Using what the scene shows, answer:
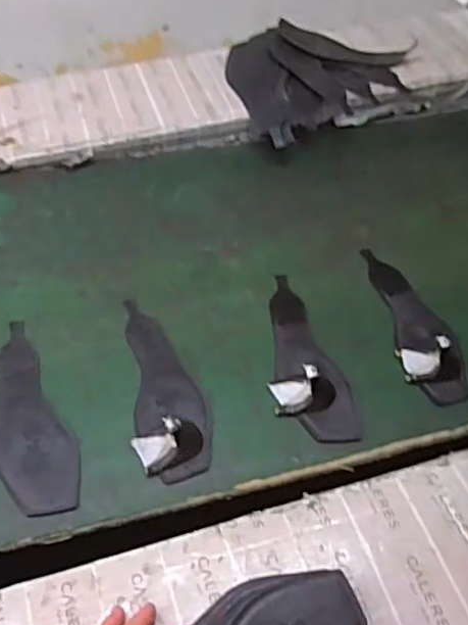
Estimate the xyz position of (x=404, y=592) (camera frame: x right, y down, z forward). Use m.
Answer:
(0.140, 0.236, 0.512)

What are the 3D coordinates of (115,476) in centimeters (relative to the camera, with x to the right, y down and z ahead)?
(-11.9, 16.4, 59.5)

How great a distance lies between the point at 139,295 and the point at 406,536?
1.328ft

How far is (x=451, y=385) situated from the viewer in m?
0.708

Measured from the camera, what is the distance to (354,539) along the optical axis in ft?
1.761

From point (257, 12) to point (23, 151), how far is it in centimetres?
114.0

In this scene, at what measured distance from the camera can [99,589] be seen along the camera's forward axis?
49.9 cm

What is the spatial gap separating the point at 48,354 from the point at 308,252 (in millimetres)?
364

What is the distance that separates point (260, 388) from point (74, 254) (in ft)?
0.971

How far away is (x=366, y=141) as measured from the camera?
971mm

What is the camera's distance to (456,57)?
1060 millimetres

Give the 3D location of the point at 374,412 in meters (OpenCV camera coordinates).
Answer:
(0.151, 0.112, 0.681)

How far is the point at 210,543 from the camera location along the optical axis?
531mm

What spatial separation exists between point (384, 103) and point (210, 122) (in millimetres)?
296

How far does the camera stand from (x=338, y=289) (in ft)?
2.623

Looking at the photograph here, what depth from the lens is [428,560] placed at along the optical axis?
20.90 inches

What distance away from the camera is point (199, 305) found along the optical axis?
0.755m

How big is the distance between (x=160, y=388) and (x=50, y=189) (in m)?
0.362
